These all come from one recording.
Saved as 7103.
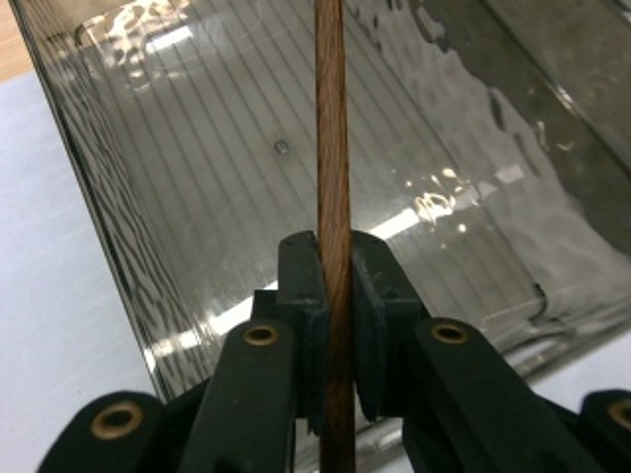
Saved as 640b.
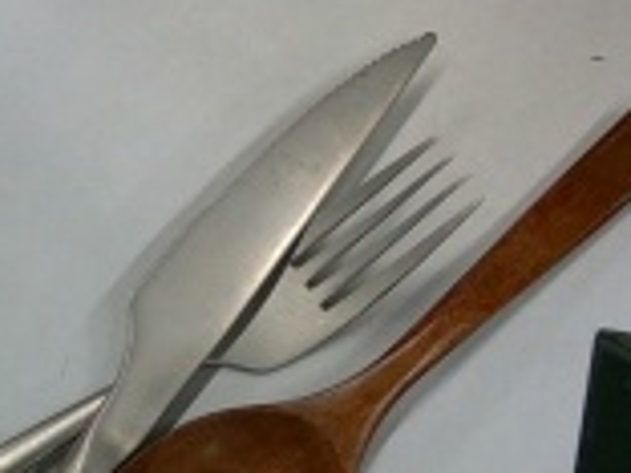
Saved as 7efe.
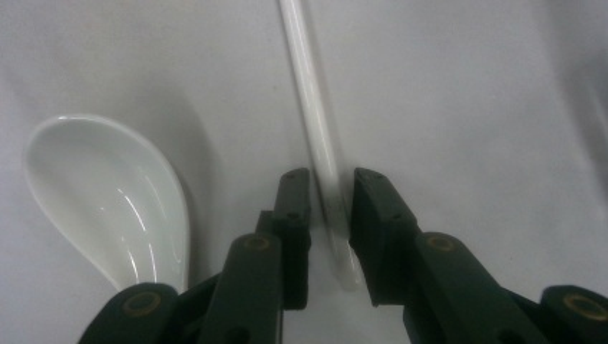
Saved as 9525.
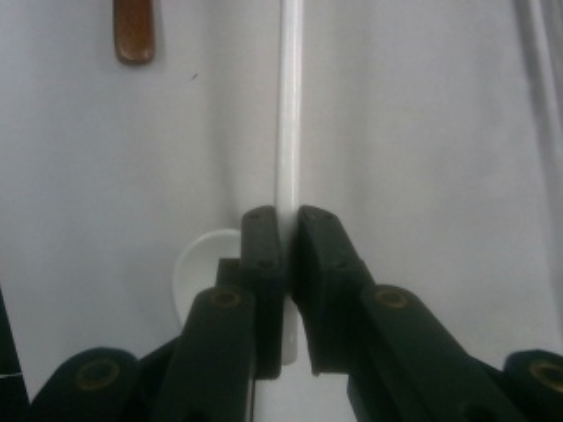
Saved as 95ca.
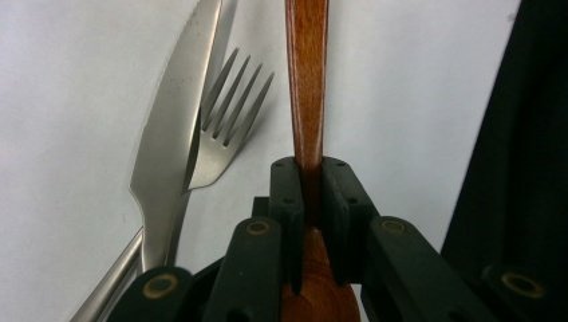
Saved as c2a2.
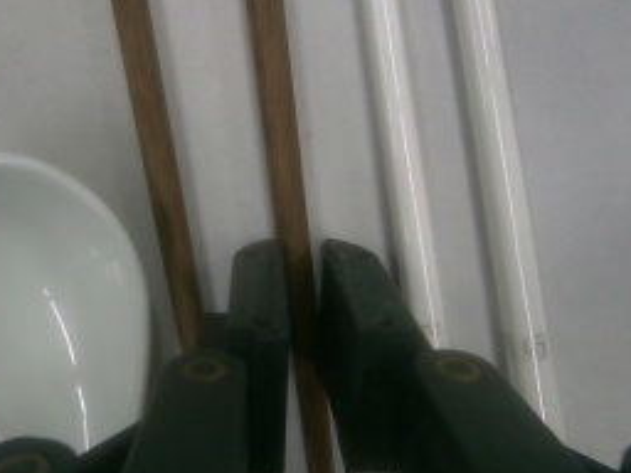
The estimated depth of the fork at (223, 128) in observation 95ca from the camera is 13.1 cm.
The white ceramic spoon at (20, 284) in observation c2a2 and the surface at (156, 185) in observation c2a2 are 3.1 cm apart.
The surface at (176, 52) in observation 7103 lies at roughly 23.3 cm from the camera.
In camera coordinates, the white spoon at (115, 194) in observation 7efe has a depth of 9.6 cm.
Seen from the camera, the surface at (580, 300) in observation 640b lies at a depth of 20.6 cm.
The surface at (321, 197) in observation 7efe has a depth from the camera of 9.4 cm.
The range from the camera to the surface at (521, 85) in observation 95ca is 16.5 cm.
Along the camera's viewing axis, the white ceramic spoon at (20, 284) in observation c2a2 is 8.9 cm out.
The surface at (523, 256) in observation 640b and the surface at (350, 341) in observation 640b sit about 4.3 cm from each other.
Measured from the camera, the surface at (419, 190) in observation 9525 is 17.3 cm away.
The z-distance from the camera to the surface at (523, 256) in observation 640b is 20.1 cm.
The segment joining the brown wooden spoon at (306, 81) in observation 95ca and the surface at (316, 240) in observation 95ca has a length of 4.9 cm.
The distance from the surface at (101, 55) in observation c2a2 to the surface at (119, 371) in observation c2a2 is 6.1 cm.
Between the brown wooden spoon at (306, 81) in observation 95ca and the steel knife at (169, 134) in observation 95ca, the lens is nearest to the brown wooden spoon.
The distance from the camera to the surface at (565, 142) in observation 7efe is 10.7 cm.
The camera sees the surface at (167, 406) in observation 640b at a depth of 17.5 cm.
